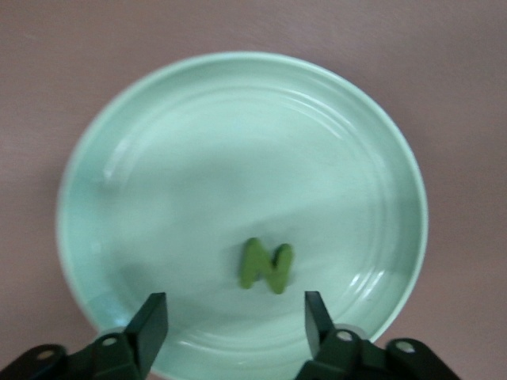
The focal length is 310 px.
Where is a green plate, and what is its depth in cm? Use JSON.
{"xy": [158, 142], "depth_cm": 17.0}
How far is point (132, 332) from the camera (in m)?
0.117
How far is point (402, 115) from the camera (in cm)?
17.7
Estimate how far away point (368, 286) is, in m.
0.191
